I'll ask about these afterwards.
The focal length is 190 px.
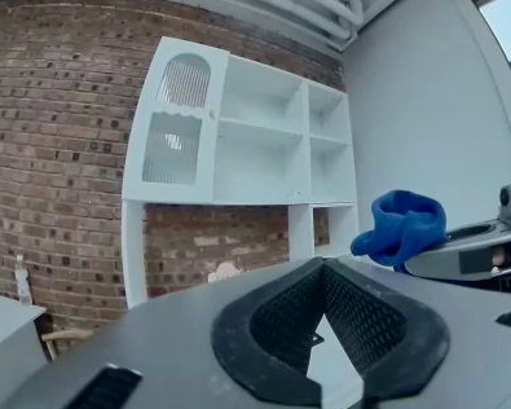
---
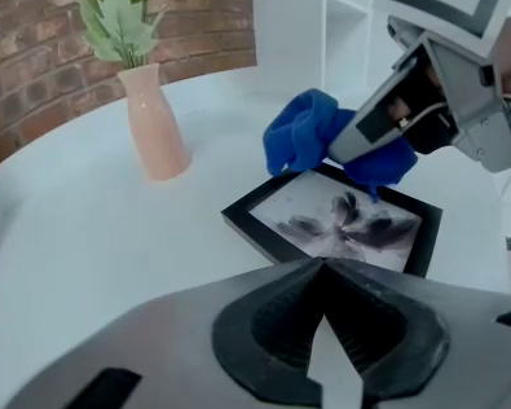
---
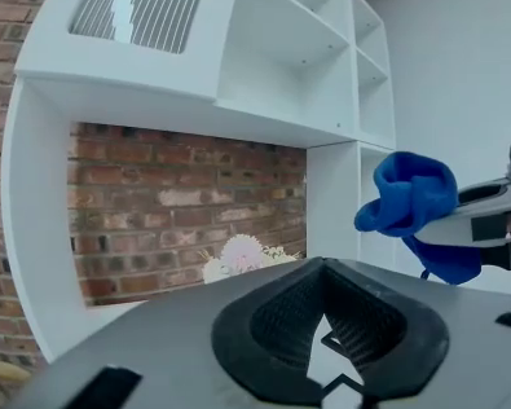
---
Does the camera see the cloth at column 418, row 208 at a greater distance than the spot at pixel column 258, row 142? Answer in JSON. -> {"estimate": false}
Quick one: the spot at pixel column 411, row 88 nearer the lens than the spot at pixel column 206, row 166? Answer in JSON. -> {"estimate": false}
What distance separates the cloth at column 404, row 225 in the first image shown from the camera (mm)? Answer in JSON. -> {"estimate_mm": 120}
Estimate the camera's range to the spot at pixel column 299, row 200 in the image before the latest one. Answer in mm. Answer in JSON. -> {"estimate_mm": 167}
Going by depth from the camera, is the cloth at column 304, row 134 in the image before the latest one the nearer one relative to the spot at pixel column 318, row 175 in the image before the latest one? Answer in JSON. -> {"estimate": true}
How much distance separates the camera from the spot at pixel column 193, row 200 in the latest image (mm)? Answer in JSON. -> {"estimate_mm": 598}
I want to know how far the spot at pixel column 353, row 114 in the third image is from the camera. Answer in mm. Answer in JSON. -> {"estimate_mm": 461}
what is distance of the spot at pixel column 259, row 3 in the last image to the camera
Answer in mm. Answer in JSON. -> {"estimate_mm": 328}
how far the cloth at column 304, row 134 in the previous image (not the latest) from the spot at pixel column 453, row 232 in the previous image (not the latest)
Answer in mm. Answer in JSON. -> {"estimate_mm": 152}
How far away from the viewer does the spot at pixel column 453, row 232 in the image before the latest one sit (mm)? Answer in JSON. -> {"estimate_mm": 110}
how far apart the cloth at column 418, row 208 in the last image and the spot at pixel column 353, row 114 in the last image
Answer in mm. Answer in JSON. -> {"estimate_mm": 474}
